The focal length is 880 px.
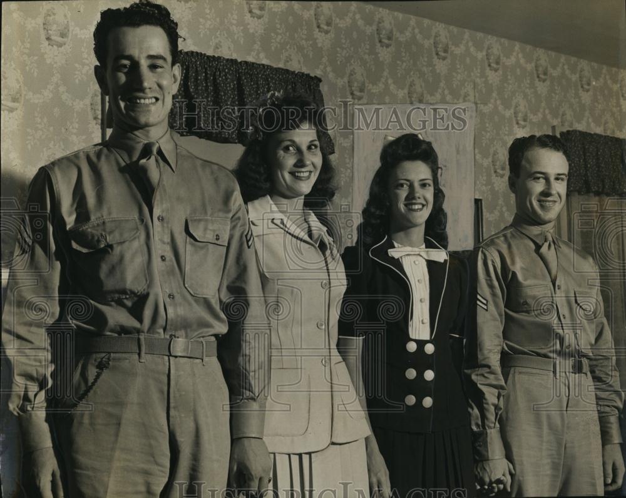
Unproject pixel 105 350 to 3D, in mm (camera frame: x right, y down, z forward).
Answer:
(-648, 316, 2734)

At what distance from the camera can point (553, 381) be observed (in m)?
3.14

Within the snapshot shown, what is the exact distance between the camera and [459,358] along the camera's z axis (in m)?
3.05

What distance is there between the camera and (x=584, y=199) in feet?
10.6

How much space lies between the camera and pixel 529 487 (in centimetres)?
309

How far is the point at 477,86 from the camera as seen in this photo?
3191 mm

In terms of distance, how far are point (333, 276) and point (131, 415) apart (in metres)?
0.81

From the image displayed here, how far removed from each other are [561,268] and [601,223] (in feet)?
0.79

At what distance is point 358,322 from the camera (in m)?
2.99

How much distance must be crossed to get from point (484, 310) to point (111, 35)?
1.59 m

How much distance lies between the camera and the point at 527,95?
3229mm

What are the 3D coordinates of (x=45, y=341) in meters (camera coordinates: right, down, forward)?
(-0.87, 0.30, 2.84)

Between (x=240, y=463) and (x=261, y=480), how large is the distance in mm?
91

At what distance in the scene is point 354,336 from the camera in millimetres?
2990

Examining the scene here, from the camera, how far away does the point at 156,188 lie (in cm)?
285

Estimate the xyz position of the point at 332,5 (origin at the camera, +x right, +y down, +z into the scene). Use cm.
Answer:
(7, -88, 315)

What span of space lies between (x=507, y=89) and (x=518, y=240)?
0.56 m

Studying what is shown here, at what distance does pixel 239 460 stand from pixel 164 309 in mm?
546
